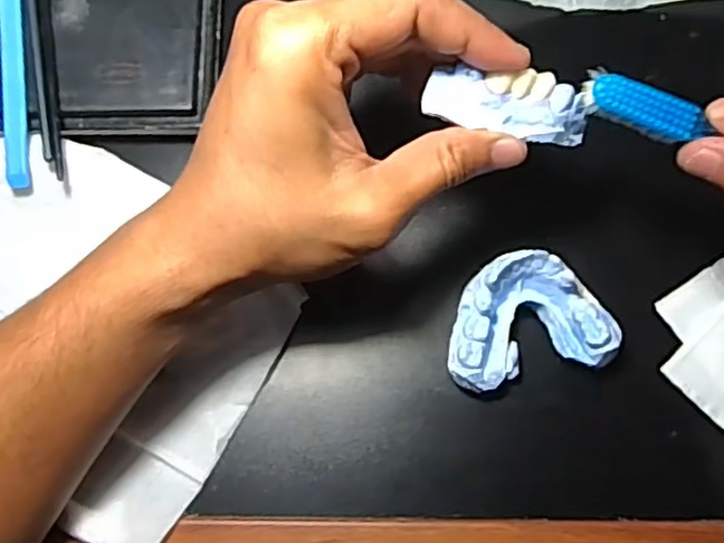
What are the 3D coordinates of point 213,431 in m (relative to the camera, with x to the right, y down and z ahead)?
(-0.062, 0.067, 0.301)

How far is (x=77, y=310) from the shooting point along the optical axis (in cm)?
23.7

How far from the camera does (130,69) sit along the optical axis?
1.048 ft

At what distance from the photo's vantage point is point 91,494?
0.965 ft

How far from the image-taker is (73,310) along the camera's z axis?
0.237 m

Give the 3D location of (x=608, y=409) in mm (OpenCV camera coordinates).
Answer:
(106, 60, 312)

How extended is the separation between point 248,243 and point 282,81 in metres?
0.053

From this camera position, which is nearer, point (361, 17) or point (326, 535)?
point (361, 17)

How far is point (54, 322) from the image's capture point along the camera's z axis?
0.236 metres

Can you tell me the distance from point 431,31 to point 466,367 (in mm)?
131

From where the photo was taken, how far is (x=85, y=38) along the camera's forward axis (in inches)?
12.73

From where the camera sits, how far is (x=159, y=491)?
0.963 feet

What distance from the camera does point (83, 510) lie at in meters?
0.291

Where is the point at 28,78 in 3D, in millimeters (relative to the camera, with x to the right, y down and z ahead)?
(-147, -85, 317)

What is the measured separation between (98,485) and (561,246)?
22.3 cm

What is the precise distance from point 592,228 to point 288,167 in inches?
6.25

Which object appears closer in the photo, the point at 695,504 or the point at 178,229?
the point at 178,229

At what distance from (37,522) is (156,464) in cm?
5.0

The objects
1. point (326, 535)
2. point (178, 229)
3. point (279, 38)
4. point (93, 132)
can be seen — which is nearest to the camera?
point (279, 38)

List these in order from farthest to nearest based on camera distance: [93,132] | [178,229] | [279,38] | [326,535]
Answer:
[93,132] > [326,535] > [178,229] > [279,38]

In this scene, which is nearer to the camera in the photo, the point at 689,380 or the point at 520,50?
the point at 520,50

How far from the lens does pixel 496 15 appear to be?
0.339 meters

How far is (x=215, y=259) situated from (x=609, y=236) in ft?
0.589
